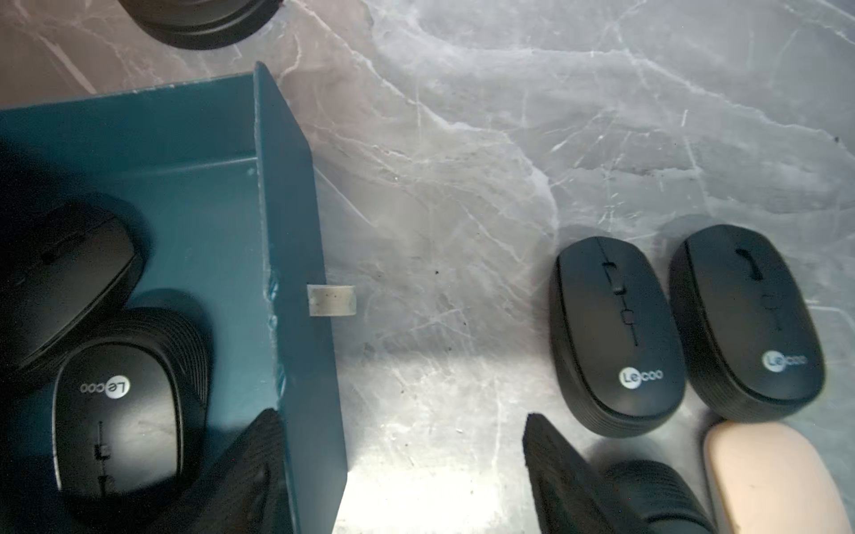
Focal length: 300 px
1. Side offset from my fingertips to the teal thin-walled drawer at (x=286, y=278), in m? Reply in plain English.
The lateral shift required before the jaws line up with the teal thin-walled drawer at (x=286, y=278) is 0.053 metres to the left.
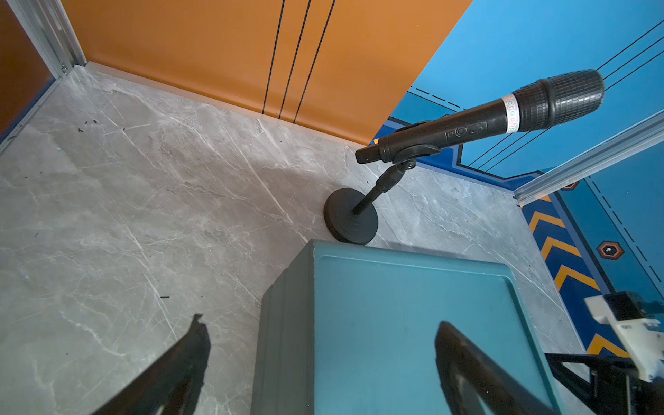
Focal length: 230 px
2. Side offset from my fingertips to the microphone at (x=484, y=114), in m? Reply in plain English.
The lateral shift required before the jaws line up with the microphone at (x=484, y=114) is 0.167 metres to the right.
